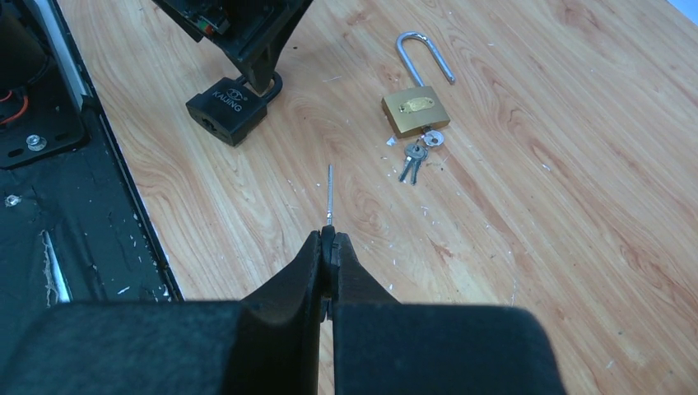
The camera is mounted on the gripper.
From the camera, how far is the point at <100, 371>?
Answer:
around 0.030 metres
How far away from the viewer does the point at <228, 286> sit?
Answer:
around 0.279 metres
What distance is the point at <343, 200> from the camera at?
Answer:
around 0.319 metres
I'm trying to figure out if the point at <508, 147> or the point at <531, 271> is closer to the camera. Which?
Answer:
the point at <531, 271>
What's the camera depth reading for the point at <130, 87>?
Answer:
around 0.341 metres
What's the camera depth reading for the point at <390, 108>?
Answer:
around 0.347 metres
